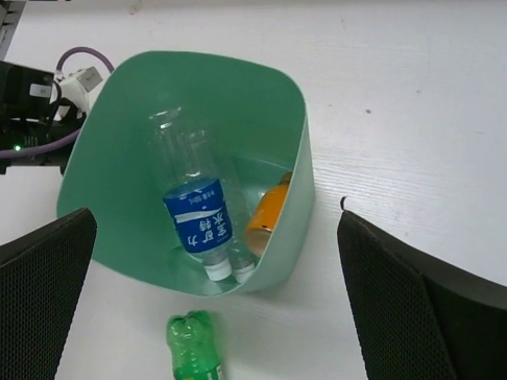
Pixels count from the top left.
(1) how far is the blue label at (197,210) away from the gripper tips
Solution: 30.2 centimetres
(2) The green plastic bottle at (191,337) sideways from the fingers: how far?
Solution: 4.5 centimetres left
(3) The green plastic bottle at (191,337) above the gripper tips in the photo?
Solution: no
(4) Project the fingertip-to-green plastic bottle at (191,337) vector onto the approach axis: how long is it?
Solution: 8.0 centimetres
